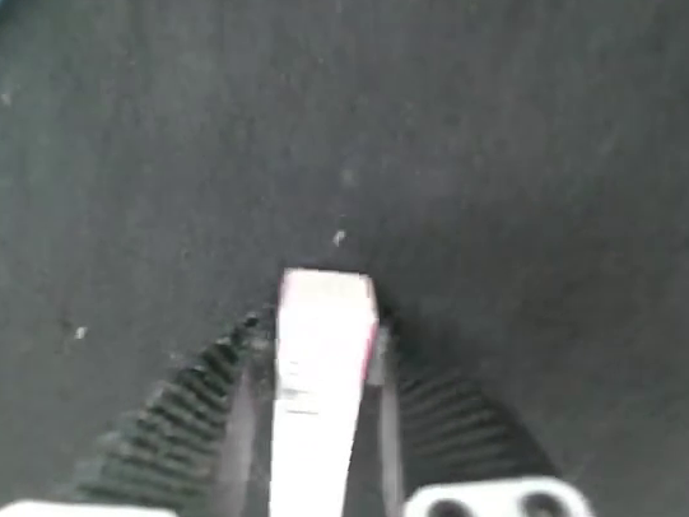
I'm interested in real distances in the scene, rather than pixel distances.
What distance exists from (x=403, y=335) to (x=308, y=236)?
3.0 cm

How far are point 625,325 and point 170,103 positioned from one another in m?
0.10

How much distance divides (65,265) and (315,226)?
0.165 ft

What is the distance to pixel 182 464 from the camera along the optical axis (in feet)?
0.29

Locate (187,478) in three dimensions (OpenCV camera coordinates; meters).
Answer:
(-0.023, 0.032, 0.085)

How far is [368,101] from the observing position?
98mm

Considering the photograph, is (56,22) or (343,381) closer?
(56,22)

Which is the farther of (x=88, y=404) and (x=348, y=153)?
(x=88, y=404)

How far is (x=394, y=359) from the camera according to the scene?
0.11 m

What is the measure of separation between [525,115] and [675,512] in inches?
4.36

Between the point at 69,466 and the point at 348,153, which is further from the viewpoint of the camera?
the point at 69,466

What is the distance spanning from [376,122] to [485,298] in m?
0.04

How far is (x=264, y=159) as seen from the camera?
0.339 feet

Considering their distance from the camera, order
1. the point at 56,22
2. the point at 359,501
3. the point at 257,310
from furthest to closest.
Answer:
1. the point at 359,501
2. the point at 257,310
3. the point at 56,22

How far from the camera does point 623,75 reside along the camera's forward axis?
0.10 metres

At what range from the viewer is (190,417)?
96mm

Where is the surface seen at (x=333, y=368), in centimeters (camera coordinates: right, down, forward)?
(-0.2, 2.2, 11.7)

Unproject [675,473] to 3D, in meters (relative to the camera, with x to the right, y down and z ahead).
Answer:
(0.078, 0.050, 0.139)

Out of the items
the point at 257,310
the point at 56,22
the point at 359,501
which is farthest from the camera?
the point at 359,501

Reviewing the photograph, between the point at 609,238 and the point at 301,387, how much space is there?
6.7 centimetres

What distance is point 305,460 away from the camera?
13.2 cm

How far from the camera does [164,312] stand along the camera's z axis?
0.12 m

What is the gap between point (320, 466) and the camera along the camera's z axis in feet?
0.44
